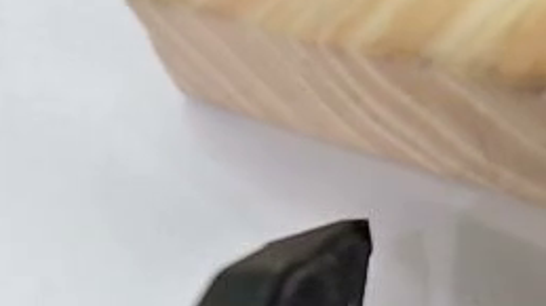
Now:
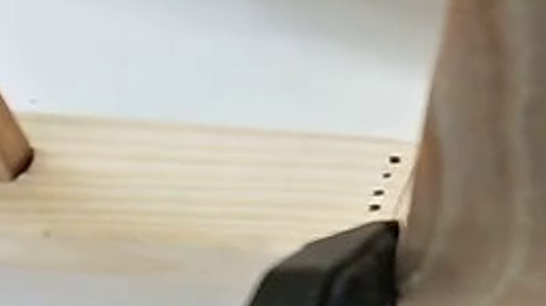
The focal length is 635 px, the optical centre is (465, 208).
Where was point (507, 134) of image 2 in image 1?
moved
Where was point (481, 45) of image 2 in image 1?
moved
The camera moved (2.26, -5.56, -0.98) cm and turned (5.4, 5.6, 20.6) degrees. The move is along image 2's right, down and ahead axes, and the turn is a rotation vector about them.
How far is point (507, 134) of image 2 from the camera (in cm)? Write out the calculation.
Match in image 1: it moved, so can't triangulate
Depth ≈ 6.5 cm
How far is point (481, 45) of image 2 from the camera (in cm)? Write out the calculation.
Match in image 1: it moved, so can't triangulate
Depth ≈ 5.9 cm
